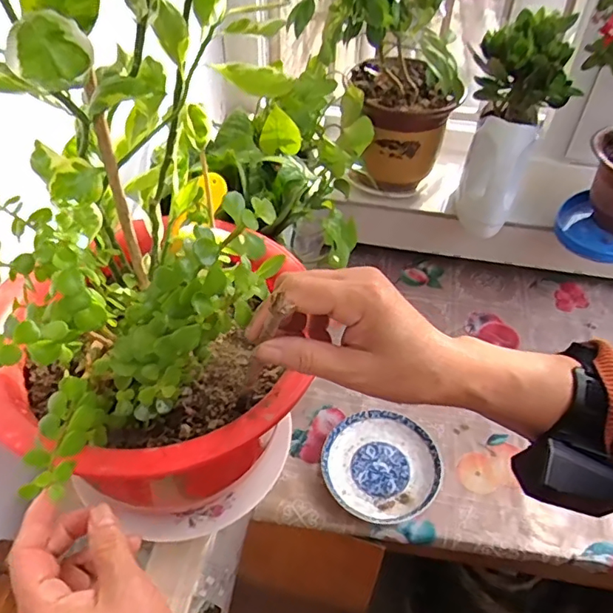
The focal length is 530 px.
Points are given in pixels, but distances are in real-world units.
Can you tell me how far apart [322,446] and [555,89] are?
1.877 feet

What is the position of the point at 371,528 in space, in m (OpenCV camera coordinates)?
(0.081, 0.275, 0.655)

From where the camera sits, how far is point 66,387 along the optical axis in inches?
13.32

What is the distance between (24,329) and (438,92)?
0.737 metres

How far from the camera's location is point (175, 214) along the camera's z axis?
0.417 m

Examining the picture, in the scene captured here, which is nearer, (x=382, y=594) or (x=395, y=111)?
(x=395, y=111)

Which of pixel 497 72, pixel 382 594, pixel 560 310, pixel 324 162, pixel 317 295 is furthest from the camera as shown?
pixel 382 594

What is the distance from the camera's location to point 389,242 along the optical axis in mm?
968

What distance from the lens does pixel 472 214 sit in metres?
0.847

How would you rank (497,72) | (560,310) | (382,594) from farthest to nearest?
(382,594) > (560,310) > (497,72)

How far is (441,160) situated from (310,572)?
78.2 centimetres

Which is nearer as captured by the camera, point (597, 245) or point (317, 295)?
point (317, 295)

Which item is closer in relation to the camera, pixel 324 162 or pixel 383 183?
pixel 324 162

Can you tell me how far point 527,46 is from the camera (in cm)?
69.5

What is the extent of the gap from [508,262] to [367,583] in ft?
1.937

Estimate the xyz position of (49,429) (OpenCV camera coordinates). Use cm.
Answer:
(-15.5, 7.4, 32.0)

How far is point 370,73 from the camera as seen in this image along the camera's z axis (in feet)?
2.861

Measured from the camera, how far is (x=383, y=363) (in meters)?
0.295

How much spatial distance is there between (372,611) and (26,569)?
90.7 cm

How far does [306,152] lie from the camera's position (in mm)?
778

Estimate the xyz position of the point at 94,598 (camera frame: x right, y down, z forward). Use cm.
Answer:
(-11.4, 15.6, 28.4)

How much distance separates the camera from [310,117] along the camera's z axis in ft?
2.356

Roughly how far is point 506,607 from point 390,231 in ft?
2.189
